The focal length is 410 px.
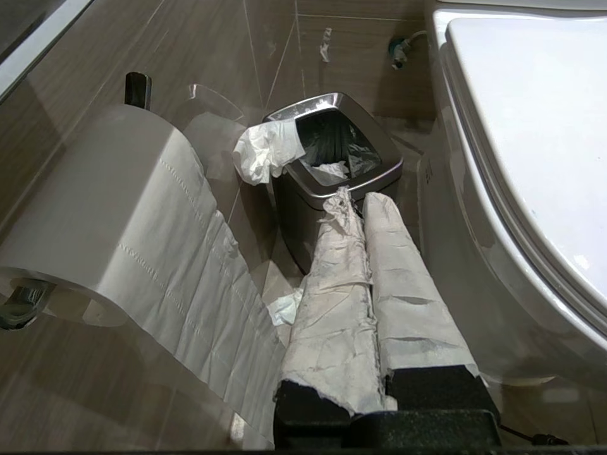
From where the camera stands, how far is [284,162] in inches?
25.27

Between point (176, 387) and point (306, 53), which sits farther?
point (306, 53)

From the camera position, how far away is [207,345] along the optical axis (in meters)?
0.292

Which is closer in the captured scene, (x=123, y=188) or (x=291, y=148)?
(x=123, y=188)

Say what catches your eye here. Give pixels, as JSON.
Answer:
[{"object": "steel waste bin", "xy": [334, 182]}]

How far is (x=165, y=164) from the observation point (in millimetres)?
226

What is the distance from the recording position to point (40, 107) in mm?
255

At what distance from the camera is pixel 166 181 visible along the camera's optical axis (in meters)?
0.226

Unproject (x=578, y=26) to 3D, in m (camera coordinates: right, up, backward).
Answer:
(0.376, 0.275, -0.541)

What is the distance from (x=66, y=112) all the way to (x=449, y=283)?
0.644 m

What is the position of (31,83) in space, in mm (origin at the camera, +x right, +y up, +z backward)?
(-159, 84, -248)

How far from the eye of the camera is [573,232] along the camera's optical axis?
0.358m

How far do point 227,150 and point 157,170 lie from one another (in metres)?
0.378

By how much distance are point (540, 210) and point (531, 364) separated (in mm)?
384

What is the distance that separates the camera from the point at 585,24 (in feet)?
1.779

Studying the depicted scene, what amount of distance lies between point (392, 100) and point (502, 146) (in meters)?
0.728

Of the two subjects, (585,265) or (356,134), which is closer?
(585,265)

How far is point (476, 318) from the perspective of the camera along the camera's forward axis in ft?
2.171
